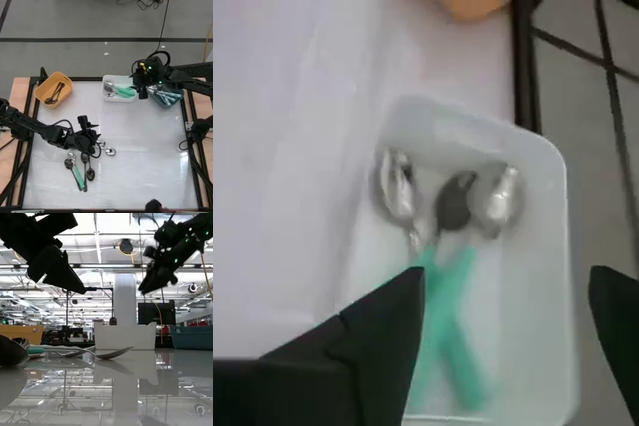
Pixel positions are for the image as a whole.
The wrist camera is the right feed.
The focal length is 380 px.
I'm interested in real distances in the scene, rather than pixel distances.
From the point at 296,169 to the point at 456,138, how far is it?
119 millimetres

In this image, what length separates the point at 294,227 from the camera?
275 millimetres

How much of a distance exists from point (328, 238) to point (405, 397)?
0.668ft

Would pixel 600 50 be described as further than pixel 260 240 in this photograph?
Yes

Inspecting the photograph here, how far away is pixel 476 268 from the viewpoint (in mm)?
292

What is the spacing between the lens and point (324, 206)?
288 millimetres

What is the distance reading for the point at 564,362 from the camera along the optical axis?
8.44 inches

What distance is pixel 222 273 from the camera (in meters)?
0.249

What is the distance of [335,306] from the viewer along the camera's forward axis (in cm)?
26.3

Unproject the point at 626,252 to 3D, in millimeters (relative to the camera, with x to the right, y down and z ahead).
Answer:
(838, 166, 1516)

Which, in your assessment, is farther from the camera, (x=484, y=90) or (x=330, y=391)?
(x=484, y=90)

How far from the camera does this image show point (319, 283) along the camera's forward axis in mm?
266

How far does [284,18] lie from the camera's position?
0.340 meters

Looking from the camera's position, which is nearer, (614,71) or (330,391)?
(330,391)

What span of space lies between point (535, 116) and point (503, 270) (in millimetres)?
172

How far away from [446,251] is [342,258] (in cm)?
7.5

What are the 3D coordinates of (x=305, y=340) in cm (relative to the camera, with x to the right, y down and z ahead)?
(-2.0, 2.1, 6.7)
